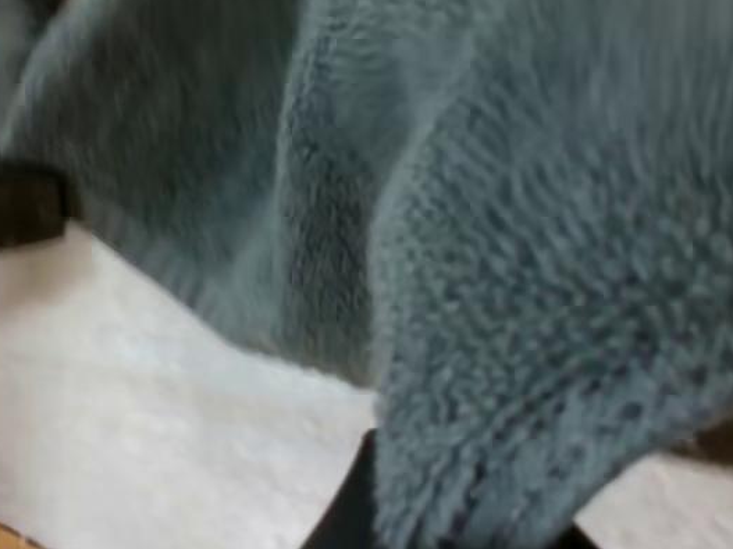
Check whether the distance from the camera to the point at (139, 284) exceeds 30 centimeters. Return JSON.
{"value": true}
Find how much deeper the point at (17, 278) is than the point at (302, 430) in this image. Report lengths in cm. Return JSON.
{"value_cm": 17.6}
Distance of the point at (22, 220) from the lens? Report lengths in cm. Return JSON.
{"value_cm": 25.8}
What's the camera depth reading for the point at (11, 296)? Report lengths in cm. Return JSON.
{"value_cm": 50.5}
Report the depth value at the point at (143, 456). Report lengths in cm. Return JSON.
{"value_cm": 40.4}
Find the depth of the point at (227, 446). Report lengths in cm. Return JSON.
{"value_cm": 35.7}
